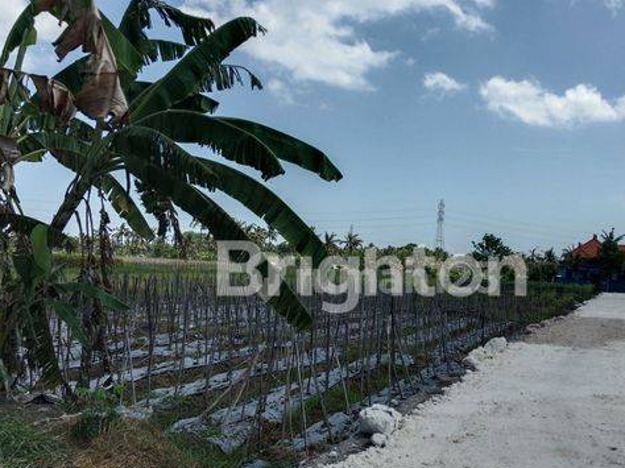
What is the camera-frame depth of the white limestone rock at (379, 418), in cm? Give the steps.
Edge pixels: (357, 418), (401, 418)
Physical size parallel to the image plane ≈ 36.3 cm
Size in pixels = 401 − 357 = 44 px
Focal length ≈ 660 px
Depth = focal length × physical size / size in pixels = 660 × 36.3 / 44 = 544.5 cm
